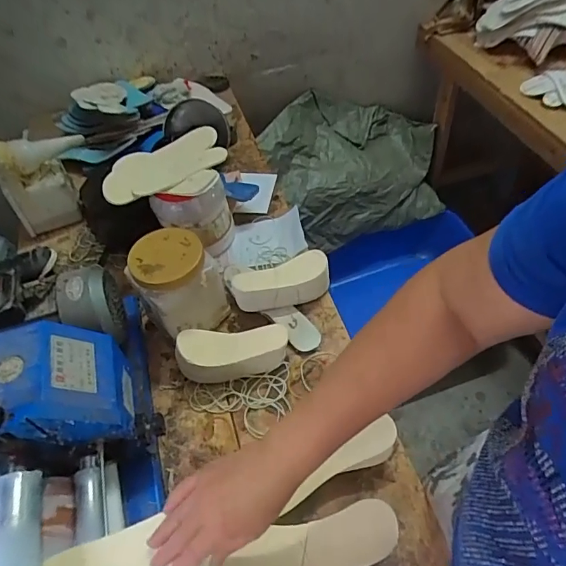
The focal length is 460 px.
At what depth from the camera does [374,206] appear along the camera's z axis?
1.553 metres

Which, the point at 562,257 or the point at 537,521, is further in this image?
the point at 562,257

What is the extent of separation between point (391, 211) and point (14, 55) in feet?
3.990

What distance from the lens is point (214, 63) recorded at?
1.437 m

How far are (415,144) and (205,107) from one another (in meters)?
0.849

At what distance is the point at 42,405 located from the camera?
1.680ft

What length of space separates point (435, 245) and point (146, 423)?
4.629 ft

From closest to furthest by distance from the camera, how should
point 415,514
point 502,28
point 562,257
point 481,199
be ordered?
point 562,257
point 415,514
point 502,28
point 481,199

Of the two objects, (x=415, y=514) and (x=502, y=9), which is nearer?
(x=415, y=514)

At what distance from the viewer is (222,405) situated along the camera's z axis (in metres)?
0.744

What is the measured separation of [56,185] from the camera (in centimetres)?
96.0

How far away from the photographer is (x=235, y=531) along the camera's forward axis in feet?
1.322

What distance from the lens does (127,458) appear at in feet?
2.071

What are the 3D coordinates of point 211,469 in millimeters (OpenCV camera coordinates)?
(-67, 176, 431)

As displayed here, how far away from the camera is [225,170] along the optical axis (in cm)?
110.2

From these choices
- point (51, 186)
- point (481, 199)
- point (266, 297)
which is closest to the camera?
point (266, 297)

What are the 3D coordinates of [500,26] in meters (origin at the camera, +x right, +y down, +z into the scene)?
(0.587, -0.690, 1.232)

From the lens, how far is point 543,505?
0.744 ft

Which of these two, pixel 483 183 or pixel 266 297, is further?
pixel 483 183

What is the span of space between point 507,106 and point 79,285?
3.412 feet

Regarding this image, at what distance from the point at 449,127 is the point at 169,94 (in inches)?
36.53

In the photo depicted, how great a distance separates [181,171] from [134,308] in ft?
0.874

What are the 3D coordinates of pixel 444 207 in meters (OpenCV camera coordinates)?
(0.579, -0.272, 1.640)
